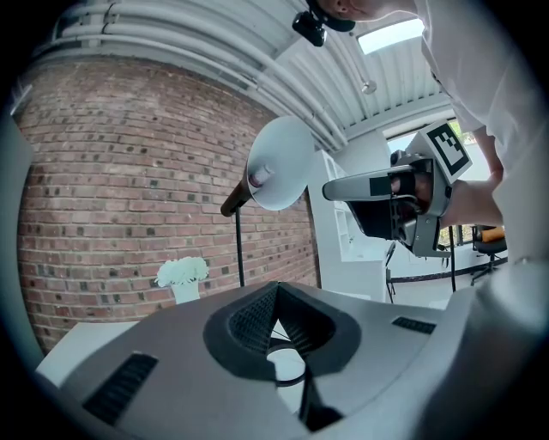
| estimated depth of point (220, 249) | 27 inches |
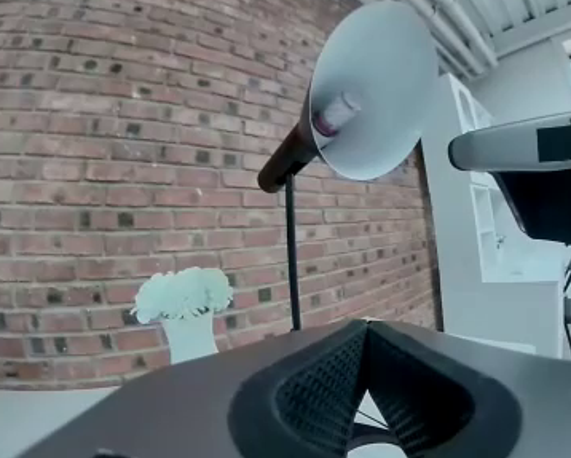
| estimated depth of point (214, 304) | 13 inches |
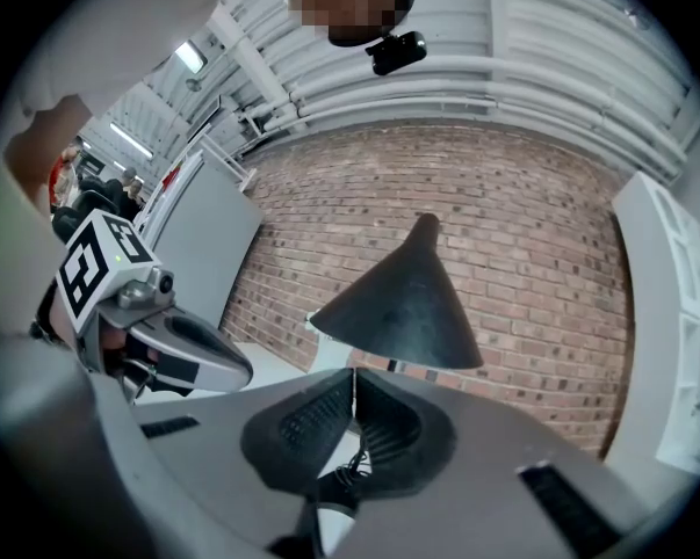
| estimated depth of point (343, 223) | 35 inches |
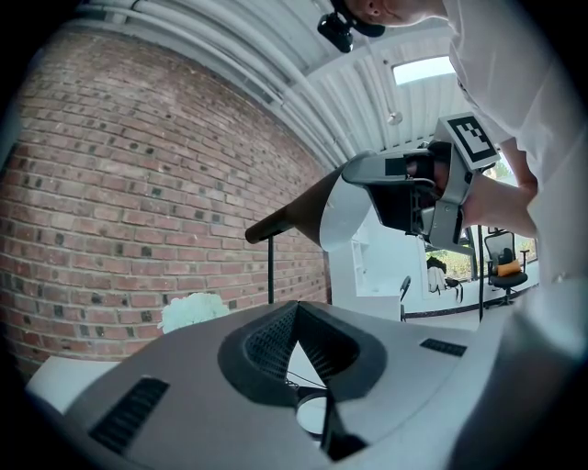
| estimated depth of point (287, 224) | 10 inches |
